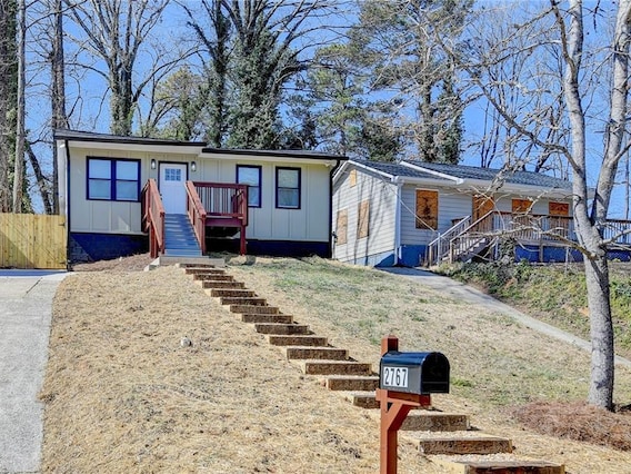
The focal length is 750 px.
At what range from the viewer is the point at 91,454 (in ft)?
18.3

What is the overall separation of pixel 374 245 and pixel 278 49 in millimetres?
10893

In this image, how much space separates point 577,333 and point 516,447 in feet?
28.9

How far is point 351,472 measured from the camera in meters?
5.32

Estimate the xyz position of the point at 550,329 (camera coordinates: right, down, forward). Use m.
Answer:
(4.58, 1.81, 14.74)

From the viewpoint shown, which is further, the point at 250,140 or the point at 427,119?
the point at 250,140

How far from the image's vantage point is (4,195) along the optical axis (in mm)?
25115

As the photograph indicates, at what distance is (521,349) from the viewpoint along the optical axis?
12.2 meters

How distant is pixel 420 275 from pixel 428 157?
1179 centimetres

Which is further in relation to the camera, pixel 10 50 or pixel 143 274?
pixel 10 50

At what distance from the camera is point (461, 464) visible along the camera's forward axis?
5718mm

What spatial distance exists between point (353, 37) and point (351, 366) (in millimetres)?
22852

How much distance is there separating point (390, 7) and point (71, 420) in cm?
612

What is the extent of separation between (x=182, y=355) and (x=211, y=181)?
1232cm

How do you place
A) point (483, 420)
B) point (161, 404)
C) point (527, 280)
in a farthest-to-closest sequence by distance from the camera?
1. point (527, 280)
2. point (483, 420)
3. point (161, 404)

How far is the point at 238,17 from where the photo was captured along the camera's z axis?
31162 millimetres

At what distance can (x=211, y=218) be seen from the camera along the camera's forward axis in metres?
18.2

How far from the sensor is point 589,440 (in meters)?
7.51

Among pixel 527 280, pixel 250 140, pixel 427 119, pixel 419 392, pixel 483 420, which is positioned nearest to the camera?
pixel 419 392

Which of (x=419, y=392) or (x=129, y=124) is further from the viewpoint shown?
(x=129, y=124)

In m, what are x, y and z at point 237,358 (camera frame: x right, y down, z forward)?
(-0.89, 1.37, 8.47)

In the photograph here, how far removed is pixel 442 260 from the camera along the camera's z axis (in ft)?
71.9

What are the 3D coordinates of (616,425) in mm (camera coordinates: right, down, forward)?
(3120, 1956, 7859)
